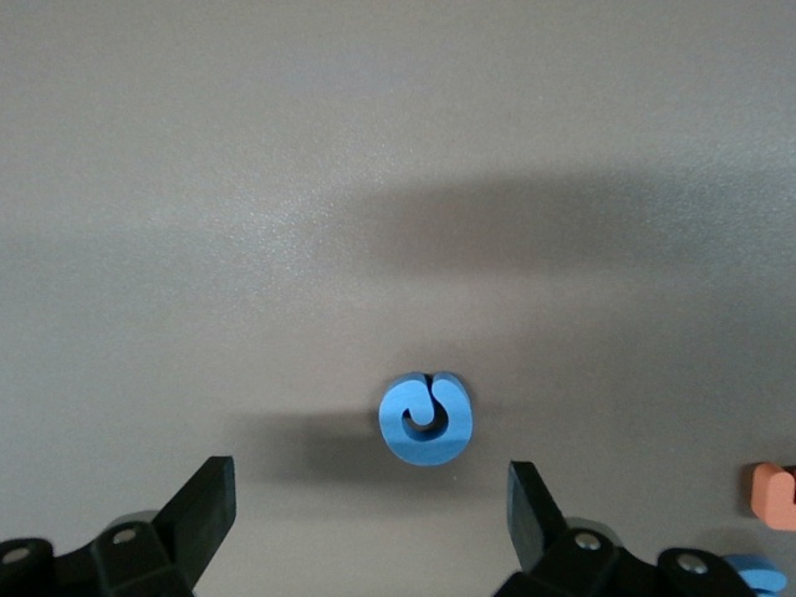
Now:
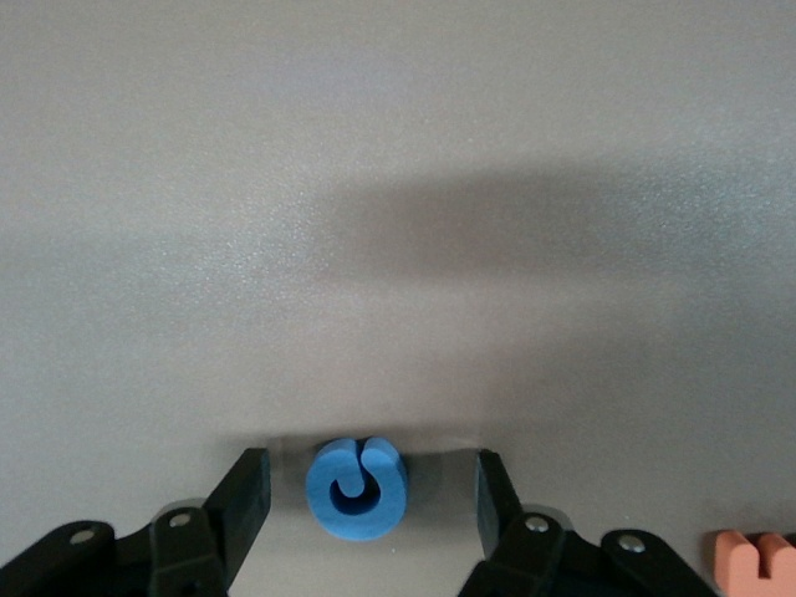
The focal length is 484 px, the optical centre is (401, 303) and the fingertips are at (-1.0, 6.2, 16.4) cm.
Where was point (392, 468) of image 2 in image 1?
[460, 397]
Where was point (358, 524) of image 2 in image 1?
[427, 450]
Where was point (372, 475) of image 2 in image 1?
[441, 404]
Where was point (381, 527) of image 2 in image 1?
[448, 453]
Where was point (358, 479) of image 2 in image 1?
[429, 407]
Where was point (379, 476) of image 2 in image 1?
[448, 405]
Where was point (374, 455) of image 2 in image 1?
[444, 386]
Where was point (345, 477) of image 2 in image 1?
[417, 405]
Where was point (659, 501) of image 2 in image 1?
[703, 435]
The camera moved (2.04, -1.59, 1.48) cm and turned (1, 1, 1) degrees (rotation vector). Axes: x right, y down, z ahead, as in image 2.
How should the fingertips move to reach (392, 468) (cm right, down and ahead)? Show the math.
In image 1: (460, 397)
Lens distortion: small
With the camera's turn undone = (460, 397) rotated by (-1, -1, -1) degrees = (453, 405)
Parallax in y = 405 - 468 = -63 px
Pixels from centre = 405 - 303 = 102 px
Depth = (focal length * move down - pixels from centre * move ahead) / parallax = (484 * (-1.59) - 102 * 1.48) / (-63) = (-769.56 - 150.96) / (-63) = -920.52 / (-63) = 14.6 cm
Right of the camera = (x - centre x) * depth / focal length = (392 - 401) * 14.6 / 484 = -0.3 cm
Down from the camera = (y - centre y) * depth / focal length = (468 - 303) * 14.6 / 484 = 5.0 cm
From the fingertips = (right, down, depth) - fingertips = (-0.3, 5.0, 14.6) - (-1.0, 6.2, 16.4) = (0.7, -1.2, -1.8) cm
Would the fingertips close on that exact spot? maybe
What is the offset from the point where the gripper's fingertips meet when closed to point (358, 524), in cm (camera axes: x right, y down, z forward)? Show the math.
In image 1: (427, 450)
Lens distortion: small
With the camera's turn undone = (427, 450) rotated by (-1, -1, -1) degrees = (421, 459)
Parallax in y = 459 - 524 = -65 px
Pixels from centre = 459 - 303 = 156 px
Depth = (focal length * move down - pixels from centre * move ahead) / parallax = (484 * (-1.59) - 156 * 1.48) / (-65) = (-769.56 - 230.88) / (-65) = -1000.44 / (-65) = 15.4 cm
Right of the camera = (x - centre x) * depth / focal length = (358 - 401) * 15.4 / 484 = -1.4 cm
Down from the camera = (y - centre y) * depth / focal length = (524 - 303) * 15.4 / 484 = 7.0 cm
From the fingertips = (right, down, depth) - fingertips = (-1.4, 7.0, 15.4) - (-1.0, 6.2, 16.4) = (-0.4, 0.8, -1.0) cm
Would the fingertips close on that exact spot? yes
